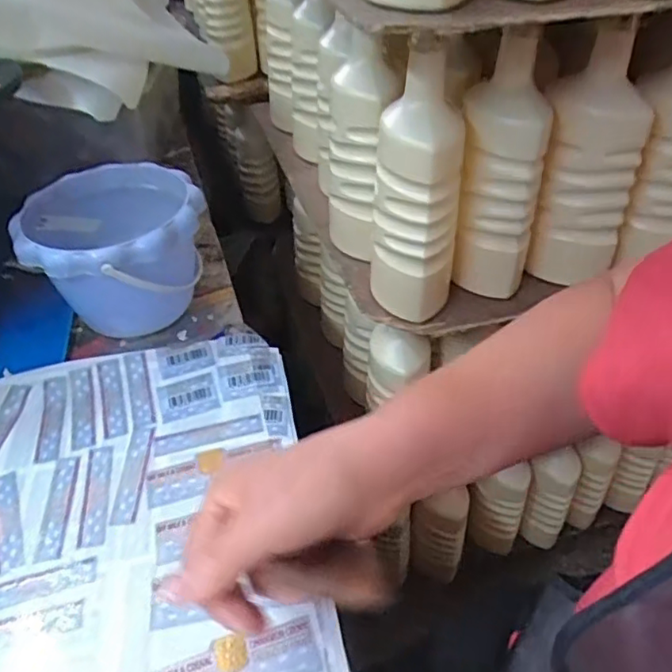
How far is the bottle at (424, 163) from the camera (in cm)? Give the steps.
Edges: (427, 36), (402, 319)
True size ≈ 23.6 cm
Apparent size = √((427 - 402)² + (319 - 36)²) = 284 px
Focal length ≈ 590 px
Depth = focal length · true size / apparent size = 590 · 23.6 / 284 = 49.0 cm
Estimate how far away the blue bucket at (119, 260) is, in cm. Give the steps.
Edges: (13, 251), (199, 252)
True size ≈ 17.2 cm
Apparent size = √((199 - 13)² + (252 - 251)²) = 186 px
Depth = focal length · true size / apparent size = 590 · 17.2 / 186 = 54.6 cm
